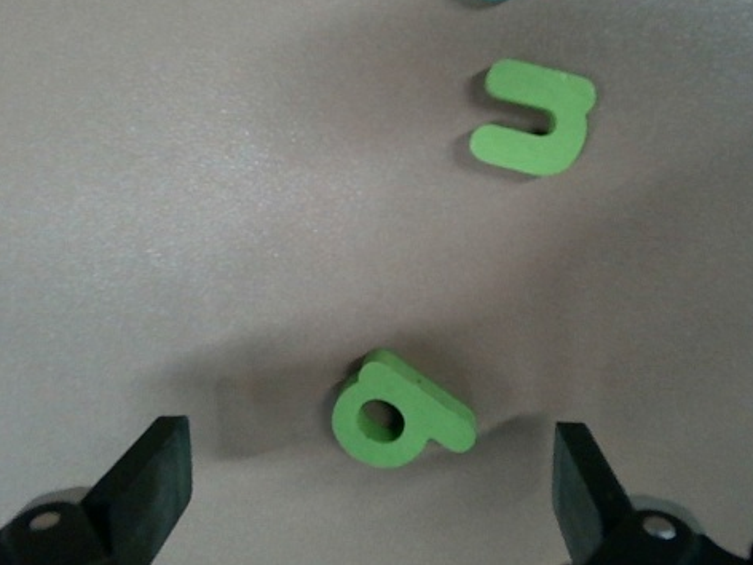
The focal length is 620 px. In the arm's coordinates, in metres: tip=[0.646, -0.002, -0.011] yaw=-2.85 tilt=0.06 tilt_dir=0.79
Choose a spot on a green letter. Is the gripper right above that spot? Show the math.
Green letter: pixel (399, 414)
Spot straight below the gripper: (373, 451)
Gap right in the image ~ 0.007 m
Gap up in the image ~ 0.014 m
Image right, in the arm's axes = (cos(yaw), sin(yaw)) = (cos(-2.85), sin(-2.85)) = (-0.958, -0.287)
Image up, in the arm's axes = (-sin(yaw), cos(yaw)) = (0.287, -0.958)
Move = gap right * image right + gap up * image up = 0.007 * (-0.958, -0.287) + 0.014 * (0.287, -0.958) = (-0.003, -0.015) m
New position = tip + move = (0.646, -0.002) + (-0.003, -0.015) = (0.643, -0.017) m
Distance to move = sqrt((-0.003)**2 + (-0.015)**2) = 0.015 m
Lined up (within 0.02 m)? 0.015 < 0.02, so yes
